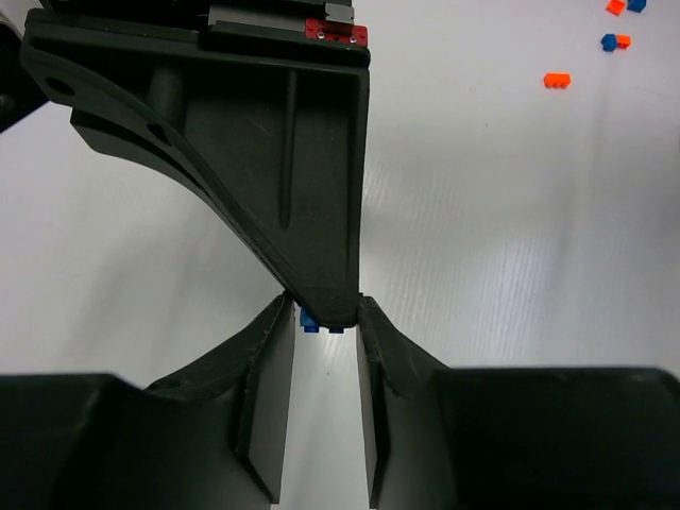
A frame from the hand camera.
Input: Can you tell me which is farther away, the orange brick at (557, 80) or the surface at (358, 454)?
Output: the orange brick at (557, 80)
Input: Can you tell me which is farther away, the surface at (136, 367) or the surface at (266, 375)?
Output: the surface at (136, 367)
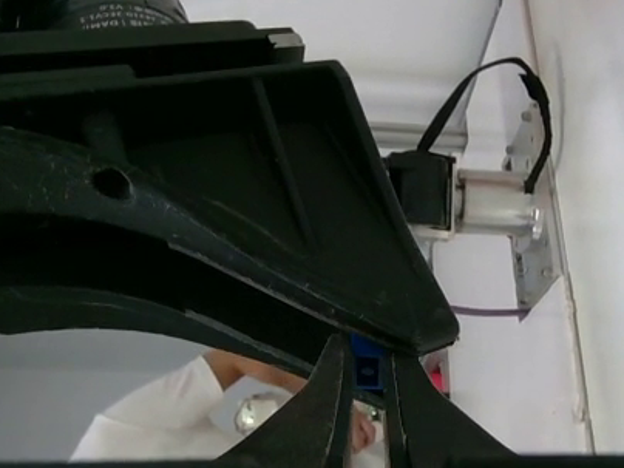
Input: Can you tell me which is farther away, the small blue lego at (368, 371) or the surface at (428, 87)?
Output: the surface at (428, 87)
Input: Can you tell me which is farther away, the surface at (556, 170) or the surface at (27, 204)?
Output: the surface at (556, 170)
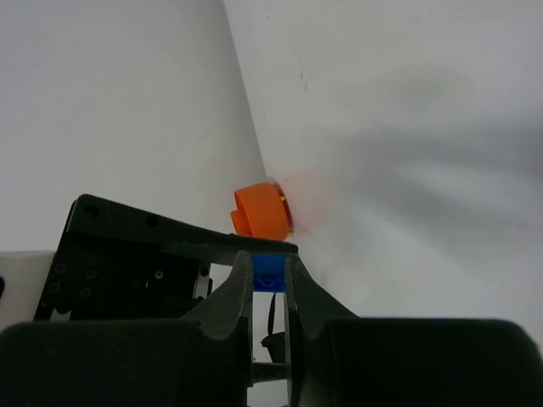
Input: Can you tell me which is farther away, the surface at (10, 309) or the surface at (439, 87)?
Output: the surface at (439, 87)
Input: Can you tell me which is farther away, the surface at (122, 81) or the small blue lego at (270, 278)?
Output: the surface at (122, 81)
